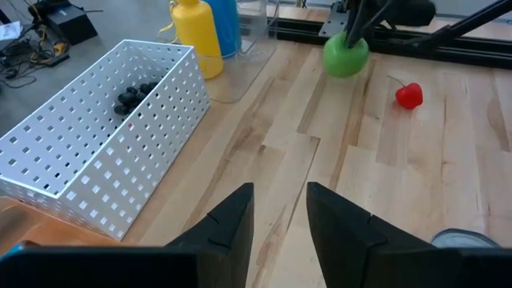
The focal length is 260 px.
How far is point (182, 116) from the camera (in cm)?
41.7
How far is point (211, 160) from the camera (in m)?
0.416
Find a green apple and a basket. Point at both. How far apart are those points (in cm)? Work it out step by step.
Green apple: at (346, 59), depth ~ 44.3 cm
Basket: at (66, 149), depth ~ 38.5 cm
Gap in the image plane ~ 46.4 cm
Depth gap = 44.3 - 38.5 = 5.8 cm
Distance = sqrt(gap in the image plane**2 + depth gap**2) = sqrt(46.4**2 + 5.8**2) = 46.8 cm
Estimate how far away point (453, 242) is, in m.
0.277
